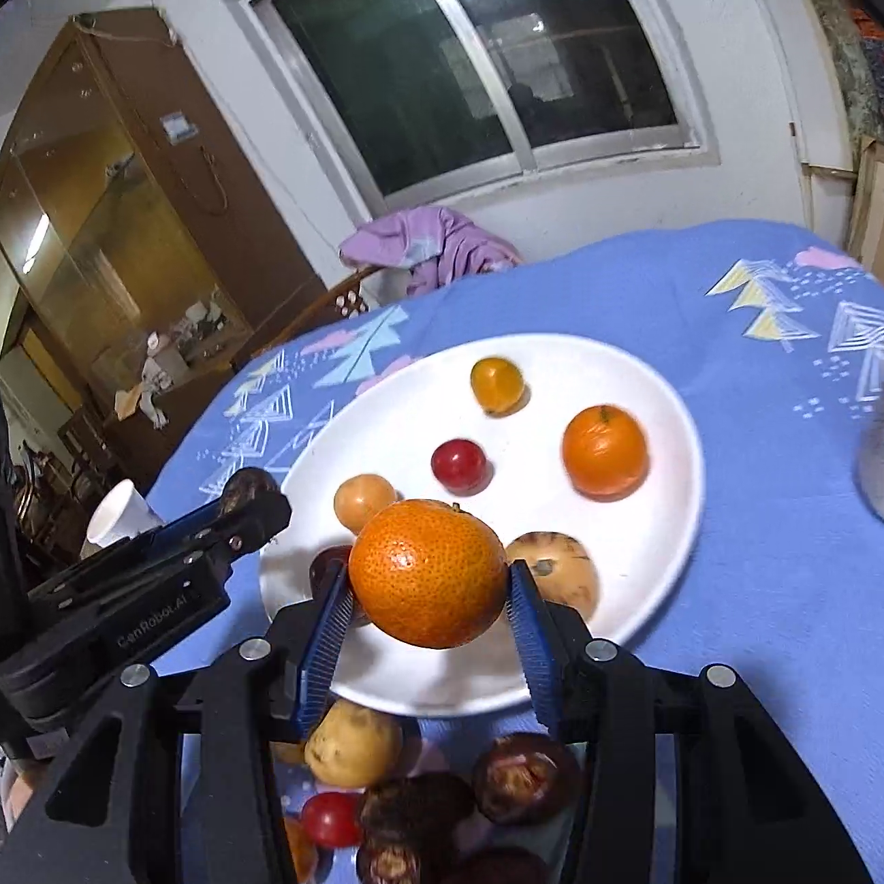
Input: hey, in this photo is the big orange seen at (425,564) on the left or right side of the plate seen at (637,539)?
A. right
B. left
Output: B
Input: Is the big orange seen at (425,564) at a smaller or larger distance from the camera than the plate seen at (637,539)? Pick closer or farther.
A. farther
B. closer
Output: B
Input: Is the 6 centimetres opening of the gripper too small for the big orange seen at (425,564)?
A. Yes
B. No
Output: B
